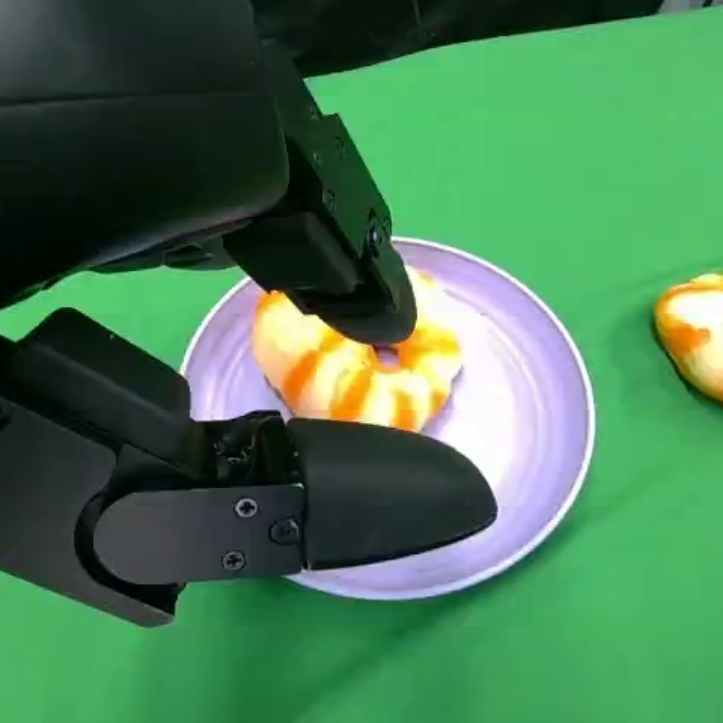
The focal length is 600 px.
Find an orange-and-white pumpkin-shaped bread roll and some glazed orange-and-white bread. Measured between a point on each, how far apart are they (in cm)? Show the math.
Orange-and-white pumpkin-shaped bread roll: at (716, 320), depth ≈ 28.6 cm
Glazed orange-and-white bread: at (327, 375), depth ≈ 26.4 cm
Gap in the image plane ≈ 19.3 cm
Depth gap = 28.6 - 26.4 = 2.2 cm
Straight-line distance = √(gap in the image plane² + depth gap²) = √(19.3² + 2.2²) = 19.4 cm
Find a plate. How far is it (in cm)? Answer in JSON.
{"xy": [518, 414], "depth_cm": 29.7}
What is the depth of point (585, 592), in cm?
25.4
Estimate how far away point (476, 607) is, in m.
0.255
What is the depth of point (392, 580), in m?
0.249
